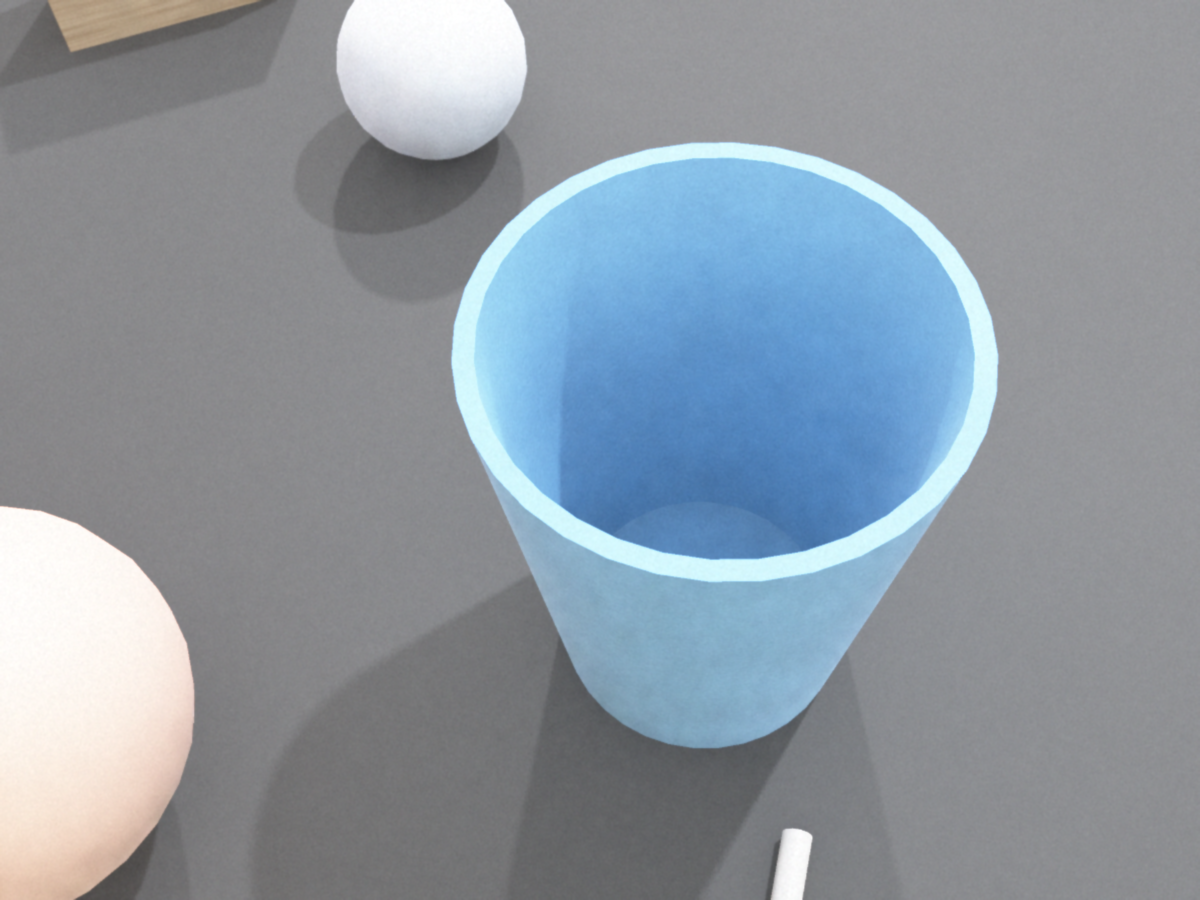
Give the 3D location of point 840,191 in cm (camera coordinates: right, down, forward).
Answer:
(3.6, -3.8, 20.8)

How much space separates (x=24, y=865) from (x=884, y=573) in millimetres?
129

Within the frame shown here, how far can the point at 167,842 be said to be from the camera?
246mm

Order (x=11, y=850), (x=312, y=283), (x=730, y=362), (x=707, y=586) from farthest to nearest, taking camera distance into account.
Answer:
(x=312, y=283) → (x=730, y=362) → (x=11, y=850) → (x=707, y=586)

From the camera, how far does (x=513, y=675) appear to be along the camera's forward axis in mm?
261

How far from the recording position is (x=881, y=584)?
0.651 feet

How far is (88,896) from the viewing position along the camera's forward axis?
9.49 inches

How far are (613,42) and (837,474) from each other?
155mm

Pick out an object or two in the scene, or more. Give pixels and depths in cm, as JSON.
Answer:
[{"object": "ball", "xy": [431, 72], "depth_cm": 29.9}]

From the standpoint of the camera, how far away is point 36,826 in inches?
7.85

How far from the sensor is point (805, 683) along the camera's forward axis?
22.9 cm

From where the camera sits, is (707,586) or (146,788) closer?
(707,586)

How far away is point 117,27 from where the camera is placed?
35.5 cm

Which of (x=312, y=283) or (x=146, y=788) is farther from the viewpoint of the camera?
(x=312, y=283)

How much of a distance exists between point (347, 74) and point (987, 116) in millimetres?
151

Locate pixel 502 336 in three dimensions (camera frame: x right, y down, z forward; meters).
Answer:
(-0.014, -0.017, 0.206)

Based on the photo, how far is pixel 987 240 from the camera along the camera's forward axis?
12.36 inches

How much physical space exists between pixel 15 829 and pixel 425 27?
7.10 inches
